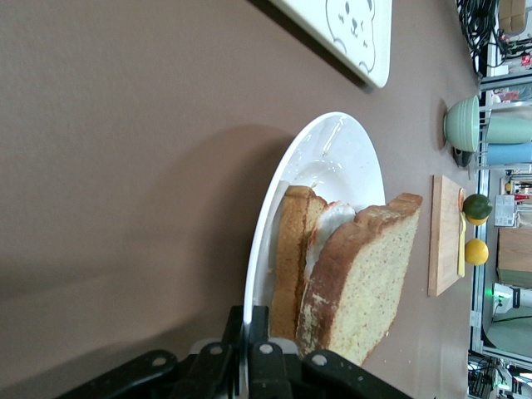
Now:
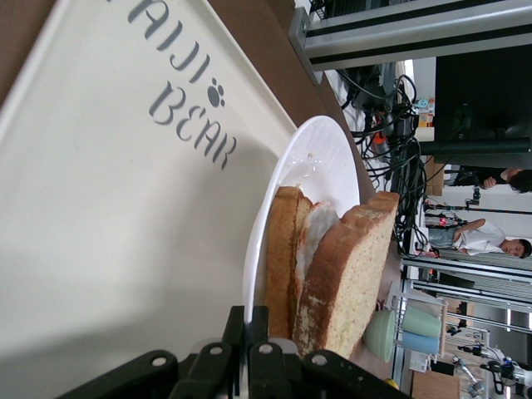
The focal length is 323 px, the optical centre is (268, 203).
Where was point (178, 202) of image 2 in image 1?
out of view
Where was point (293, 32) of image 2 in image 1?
out of view
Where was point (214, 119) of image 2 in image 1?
out of view
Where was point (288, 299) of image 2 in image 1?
moved
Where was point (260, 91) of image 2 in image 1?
out of view
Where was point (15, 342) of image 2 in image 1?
out of view
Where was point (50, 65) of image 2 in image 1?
out of view
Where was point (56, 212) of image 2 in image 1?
out of view
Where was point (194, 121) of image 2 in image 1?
out of view
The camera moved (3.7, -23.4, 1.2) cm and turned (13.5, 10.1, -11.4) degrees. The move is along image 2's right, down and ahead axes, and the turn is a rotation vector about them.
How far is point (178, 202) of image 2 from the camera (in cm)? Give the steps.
Match in image 1: out of view, so can't triangulate
Estimated depth ≈ 20.2 cm
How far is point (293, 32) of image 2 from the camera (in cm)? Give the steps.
Match in image 1: out of view, so can't triangulate
Estimated depth ≈ 32.4 cm
